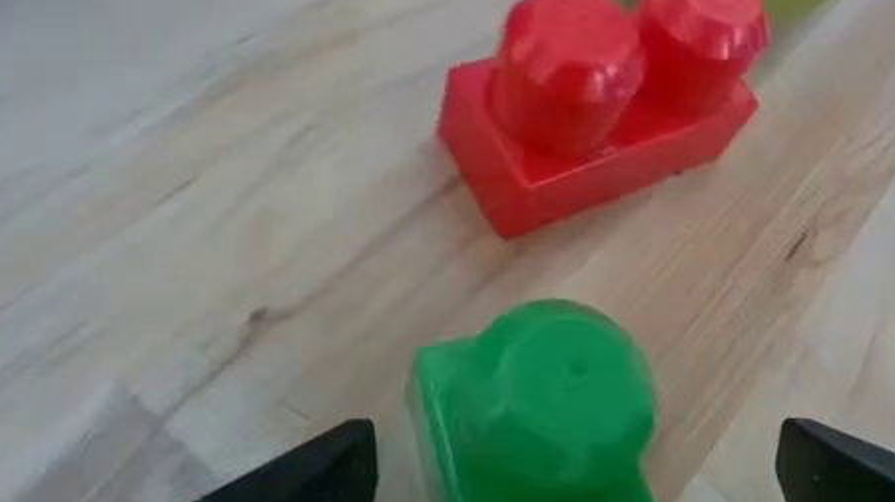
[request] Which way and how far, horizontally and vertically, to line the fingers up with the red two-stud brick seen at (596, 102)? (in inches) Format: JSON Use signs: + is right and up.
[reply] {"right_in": 0.1, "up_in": 2.1}
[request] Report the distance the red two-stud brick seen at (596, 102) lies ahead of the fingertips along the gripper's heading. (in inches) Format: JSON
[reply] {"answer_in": 0.8}
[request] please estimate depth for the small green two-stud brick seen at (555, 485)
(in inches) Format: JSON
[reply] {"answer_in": 3.4}
